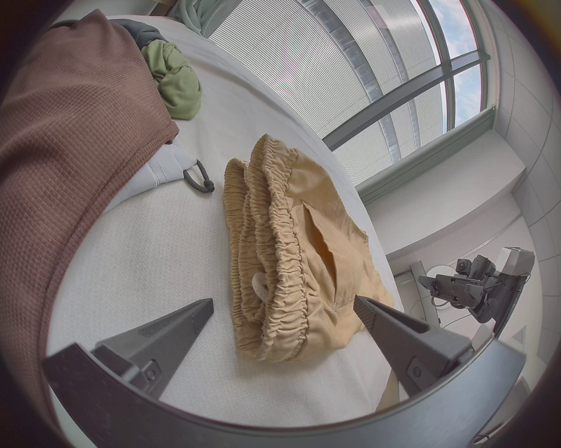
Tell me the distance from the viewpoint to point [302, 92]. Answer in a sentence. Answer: The photo places point [302, 92] at a depth of 0.913 m.
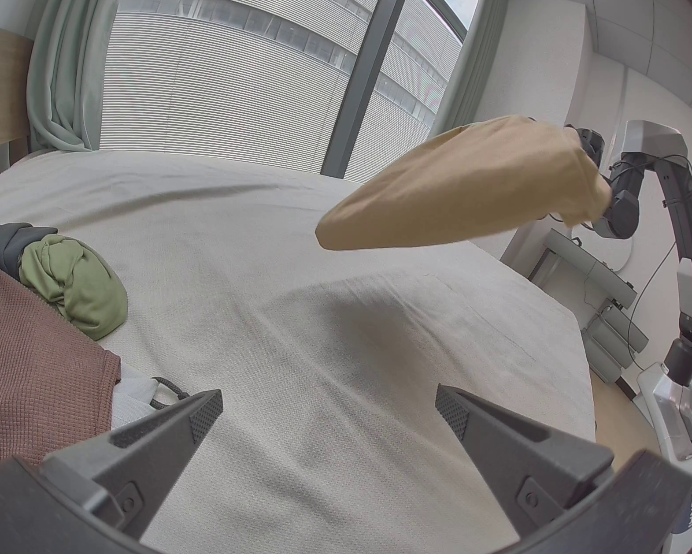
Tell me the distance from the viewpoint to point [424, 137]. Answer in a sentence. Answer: The photo places point [424, 137] at a depth of 1.613 m.
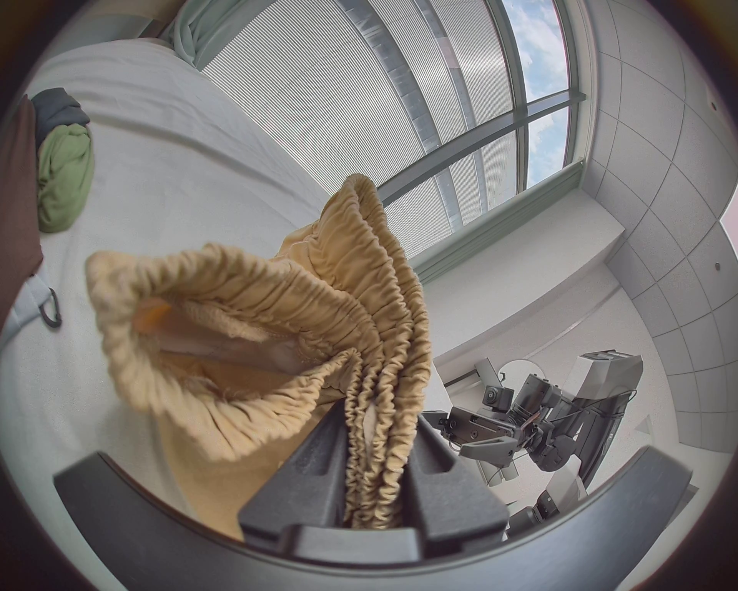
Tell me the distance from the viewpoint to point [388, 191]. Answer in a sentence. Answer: The photo places point [388, 191] at a depth of 1.309 m.
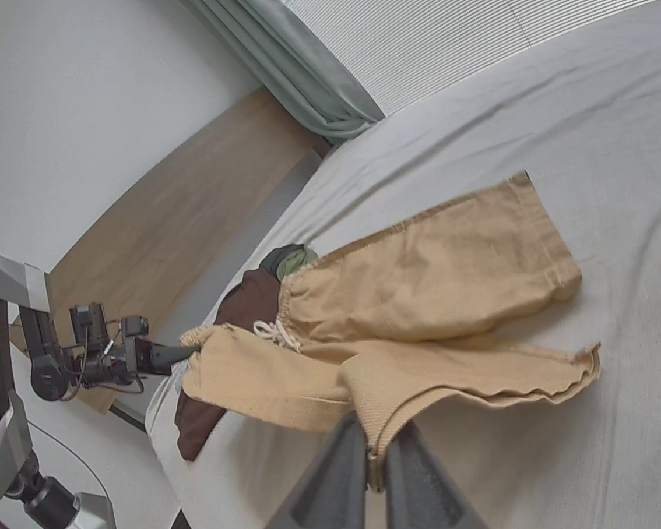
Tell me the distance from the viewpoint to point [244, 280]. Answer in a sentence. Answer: The photo places point [244, 280] at a depth of 0.737 m.
